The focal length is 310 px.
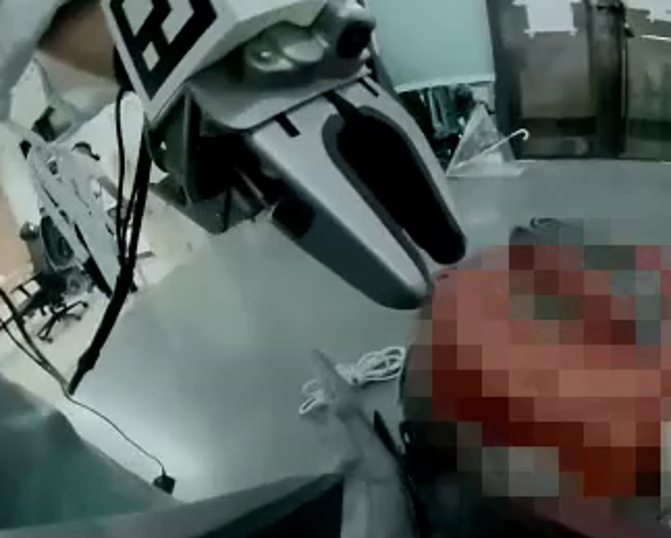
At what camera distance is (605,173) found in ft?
5.353

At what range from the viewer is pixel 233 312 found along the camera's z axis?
1.371m

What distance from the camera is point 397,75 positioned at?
7.782 feet

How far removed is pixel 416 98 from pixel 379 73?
28.44 inches

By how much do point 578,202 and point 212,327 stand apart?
1.849 meters

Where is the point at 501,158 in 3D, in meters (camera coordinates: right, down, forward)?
(1.145, -0.829, 2.029)

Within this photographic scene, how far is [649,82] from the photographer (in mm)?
1522

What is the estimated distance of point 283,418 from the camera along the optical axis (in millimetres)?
764

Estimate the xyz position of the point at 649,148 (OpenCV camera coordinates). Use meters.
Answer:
(2.398, -1.106, 1.725)

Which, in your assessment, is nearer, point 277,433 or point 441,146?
point 277,433

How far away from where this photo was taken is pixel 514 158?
206.3 cm

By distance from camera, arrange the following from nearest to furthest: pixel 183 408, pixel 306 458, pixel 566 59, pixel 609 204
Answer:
pixel 306 458
pixel 183 408
pixel 609 204
pixel 566 59

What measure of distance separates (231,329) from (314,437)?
2.280 feet

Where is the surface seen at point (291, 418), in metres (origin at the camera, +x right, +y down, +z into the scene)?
(-0.122, 0.375, 0.753)

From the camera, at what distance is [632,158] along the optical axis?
1.821 metres

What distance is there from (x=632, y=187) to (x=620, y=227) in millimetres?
683

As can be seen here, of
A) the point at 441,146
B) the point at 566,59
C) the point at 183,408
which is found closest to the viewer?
the point at 183,408

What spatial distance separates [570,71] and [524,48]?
381 mm

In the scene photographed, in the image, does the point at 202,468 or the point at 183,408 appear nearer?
the point at 202,468

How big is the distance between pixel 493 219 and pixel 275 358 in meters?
1.158

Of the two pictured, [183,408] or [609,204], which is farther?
[609,204]

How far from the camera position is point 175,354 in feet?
4.046

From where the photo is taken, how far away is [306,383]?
85.6 centimetres
